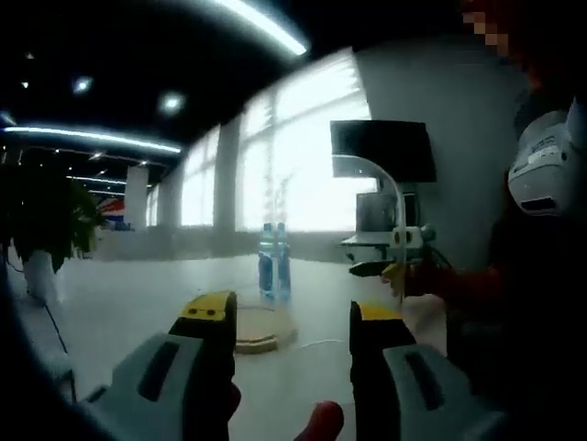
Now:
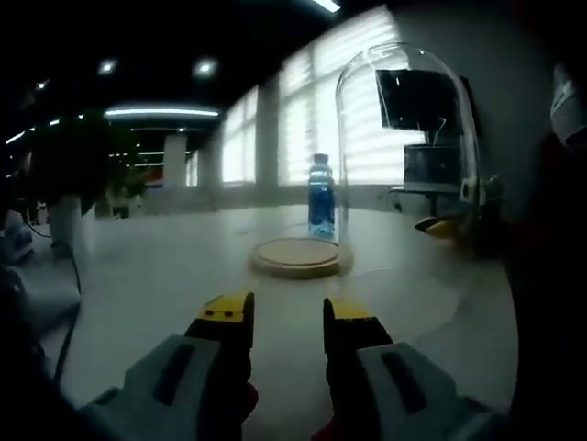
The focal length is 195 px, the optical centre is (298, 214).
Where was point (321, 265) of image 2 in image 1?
[265, 342]
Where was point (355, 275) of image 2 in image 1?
[300, 347]
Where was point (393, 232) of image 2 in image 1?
[342, 292]
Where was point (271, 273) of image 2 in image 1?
hidden
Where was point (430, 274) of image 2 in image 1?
hidden
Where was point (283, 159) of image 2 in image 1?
[240, 204]
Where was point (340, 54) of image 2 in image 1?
[301, 99]
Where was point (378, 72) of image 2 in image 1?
[333, 122]
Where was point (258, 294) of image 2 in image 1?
hidden
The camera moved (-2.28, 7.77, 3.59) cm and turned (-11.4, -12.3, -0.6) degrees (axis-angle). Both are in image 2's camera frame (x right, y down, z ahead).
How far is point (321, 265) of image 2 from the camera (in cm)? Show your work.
In image 1: (265, 342)
Lens distortion: too large to triangulate
Depth by eye ≈ 27.2 cm
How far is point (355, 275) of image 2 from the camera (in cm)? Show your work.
In image 1: (300, 347)
Lens distortion: too large to triangulate
Depth by eye ≈ 27.5 cm
